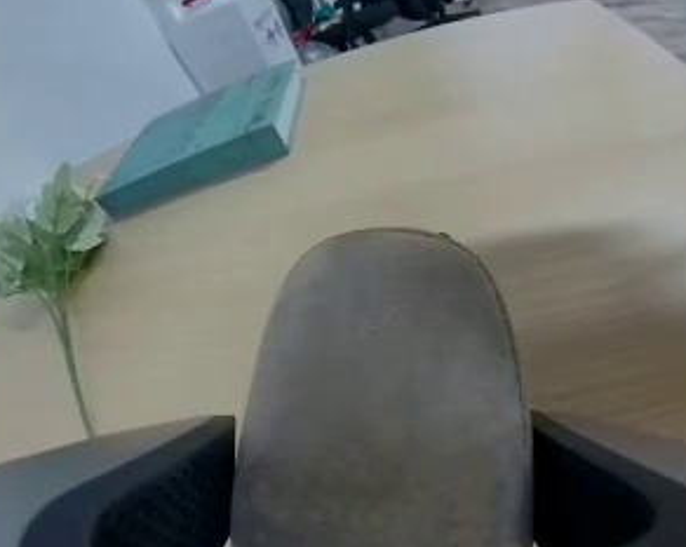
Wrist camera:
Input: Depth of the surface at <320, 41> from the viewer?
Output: About 180.3 centimetres.
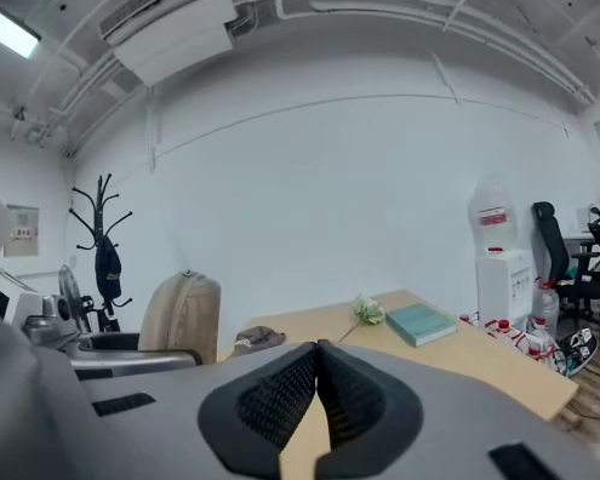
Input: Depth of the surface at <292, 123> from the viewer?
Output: About 128.7 centimetres.
